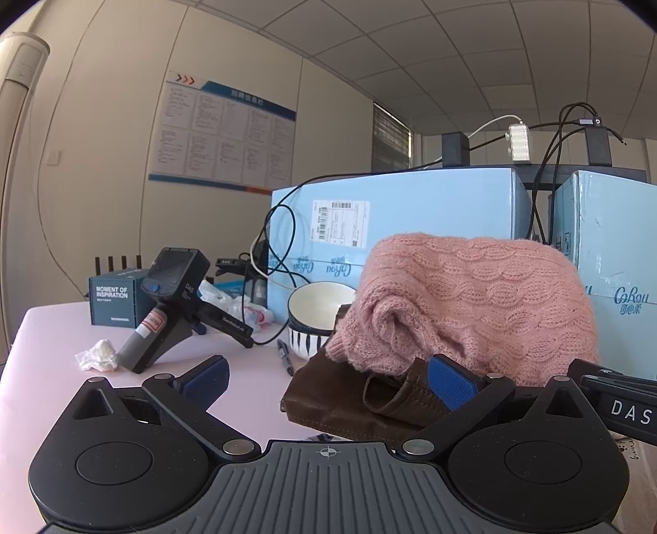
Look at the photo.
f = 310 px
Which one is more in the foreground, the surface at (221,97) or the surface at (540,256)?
The surface at (540,256)
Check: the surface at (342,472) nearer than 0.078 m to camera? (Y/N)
Y
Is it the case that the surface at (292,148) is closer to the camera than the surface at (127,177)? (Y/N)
N
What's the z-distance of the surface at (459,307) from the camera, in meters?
Roughly 0.21 m
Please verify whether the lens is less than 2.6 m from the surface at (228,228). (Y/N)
Y
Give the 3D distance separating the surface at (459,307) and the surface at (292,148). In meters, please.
Roughly 2.43 m
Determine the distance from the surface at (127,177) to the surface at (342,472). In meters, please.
Roughly 1.90 m
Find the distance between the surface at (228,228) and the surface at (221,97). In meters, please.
Roughly 0.95 m
